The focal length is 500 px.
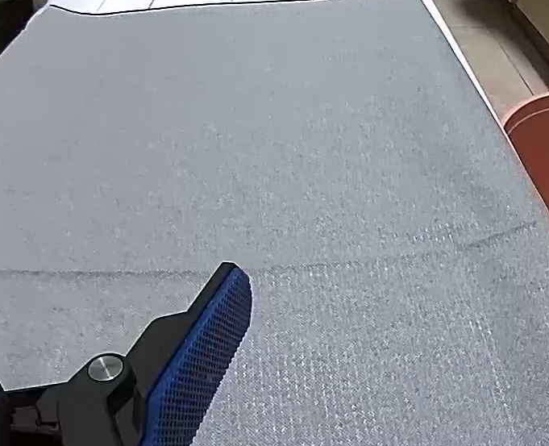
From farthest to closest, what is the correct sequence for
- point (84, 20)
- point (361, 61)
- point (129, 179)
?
point (84, 20)
point (361, 61)
point (129, 179)

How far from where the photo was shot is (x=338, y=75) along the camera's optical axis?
0.385 meters

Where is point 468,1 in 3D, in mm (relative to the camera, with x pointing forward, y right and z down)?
(1154, 503, -591)

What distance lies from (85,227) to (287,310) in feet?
0.462

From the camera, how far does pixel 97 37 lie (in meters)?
0.467

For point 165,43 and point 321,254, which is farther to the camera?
point 165,43

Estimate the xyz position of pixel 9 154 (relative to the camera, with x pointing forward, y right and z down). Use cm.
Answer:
(34.8, -21.2, -4.1)

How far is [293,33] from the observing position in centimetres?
44.0

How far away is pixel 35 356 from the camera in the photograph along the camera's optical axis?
241 mm

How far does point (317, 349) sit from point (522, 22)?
1055 mm

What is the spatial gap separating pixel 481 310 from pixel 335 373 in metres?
0.079

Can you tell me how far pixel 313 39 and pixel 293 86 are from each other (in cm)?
7.8

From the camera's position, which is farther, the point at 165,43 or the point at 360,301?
the point at 165,43

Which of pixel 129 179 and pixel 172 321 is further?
pixel 129 179

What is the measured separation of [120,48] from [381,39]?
25.2 cm

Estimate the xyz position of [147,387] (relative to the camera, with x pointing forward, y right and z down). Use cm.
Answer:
(8.2, -2.3, 2.9)

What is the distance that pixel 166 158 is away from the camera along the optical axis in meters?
0.339

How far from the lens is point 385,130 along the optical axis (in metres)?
0.334

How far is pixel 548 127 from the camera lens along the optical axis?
423 mm

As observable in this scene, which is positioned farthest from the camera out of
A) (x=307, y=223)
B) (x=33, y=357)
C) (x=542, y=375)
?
(x=307, y=223)

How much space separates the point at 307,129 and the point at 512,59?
0.829 m

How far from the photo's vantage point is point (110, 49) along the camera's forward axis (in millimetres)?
448

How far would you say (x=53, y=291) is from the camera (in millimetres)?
268
